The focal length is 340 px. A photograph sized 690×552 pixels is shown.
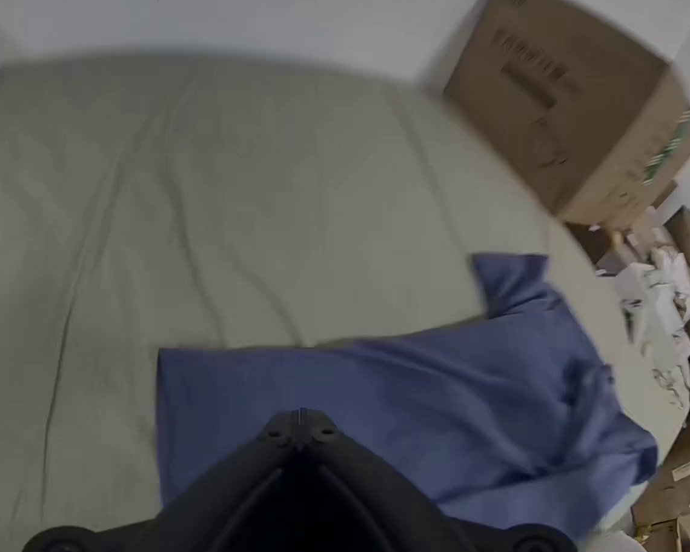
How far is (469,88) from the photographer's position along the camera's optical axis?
3.060ft

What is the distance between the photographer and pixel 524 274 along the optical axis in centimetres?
48.9

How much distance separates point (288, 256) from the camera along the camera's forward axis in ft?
1.17

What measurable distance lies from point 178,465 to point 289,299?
0.593ft

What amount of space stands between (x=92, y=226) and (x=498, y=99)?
100.1 centimetres

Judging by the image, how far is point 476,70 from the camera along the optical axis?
0.89m

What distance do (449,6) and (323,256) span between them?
945 millimetres

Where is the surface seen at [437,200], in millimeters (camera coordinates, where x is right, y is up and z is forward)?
(147, 116, 525)

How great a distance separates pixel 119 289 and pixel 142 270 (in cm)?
2.9

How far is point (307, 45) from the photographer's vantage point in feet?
2.54

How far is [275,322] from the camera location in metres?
0.31

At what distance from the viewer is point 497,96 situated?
848 mm

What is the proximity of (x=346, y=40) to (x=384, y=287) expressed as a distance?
799 mm

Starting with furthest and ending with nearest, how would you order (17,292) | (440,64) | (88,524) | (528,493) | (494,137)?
(440,64) > (494,137) > (528,493) > (17,292) > (88,524)

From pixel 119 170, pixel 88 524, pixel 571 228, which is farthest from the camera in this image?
pixel 571 228

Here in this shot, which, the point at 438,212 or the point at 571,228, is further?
the point at 571,228

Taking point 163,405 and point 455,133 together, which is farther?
point 455,133

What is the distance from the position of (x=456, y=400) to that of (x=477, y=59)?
3.289 ft

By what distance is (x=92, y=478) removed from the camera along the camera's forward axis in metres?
0.18

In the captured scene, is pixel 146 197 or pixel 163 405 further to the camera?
pixel 146 197

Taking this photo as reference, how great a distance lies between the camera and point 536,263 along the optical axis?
51.9 centimetres

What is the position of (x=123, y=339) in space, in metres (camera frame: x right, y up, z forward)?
(-0.184, -0.055, 0.246)

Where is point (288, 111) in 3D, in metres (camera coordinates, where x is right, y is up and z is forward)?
(-0.088, 0.272, 0.523)
